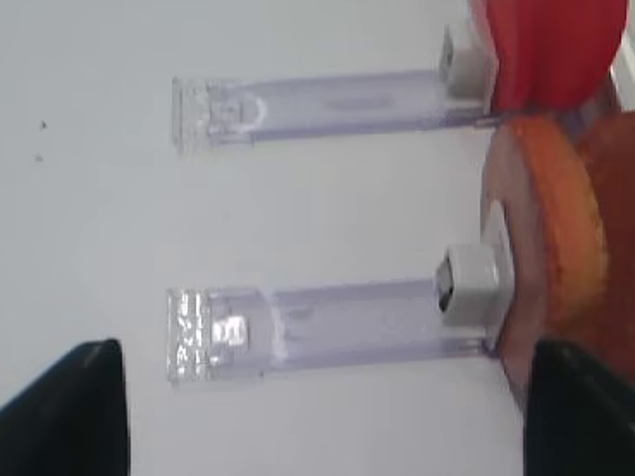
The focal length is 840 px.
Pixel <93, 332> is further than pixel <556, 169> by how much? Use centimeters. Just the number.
8.5
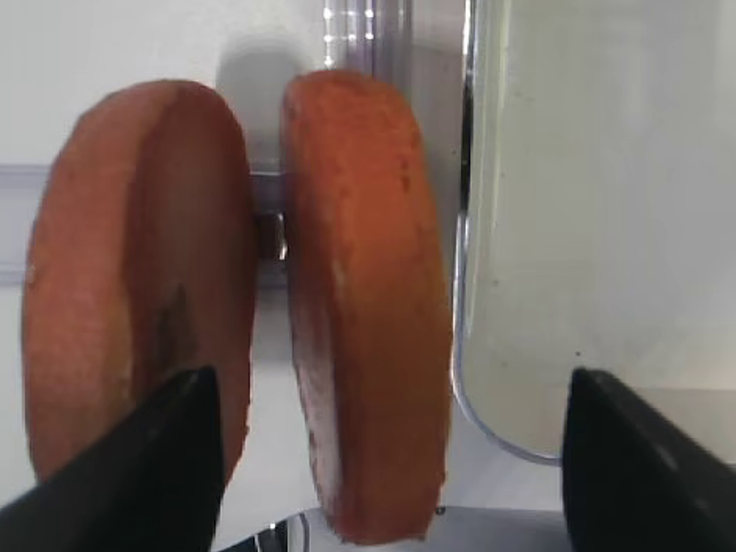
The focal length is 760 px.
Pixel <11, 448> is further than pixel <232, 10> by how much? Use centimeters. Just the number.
5.2
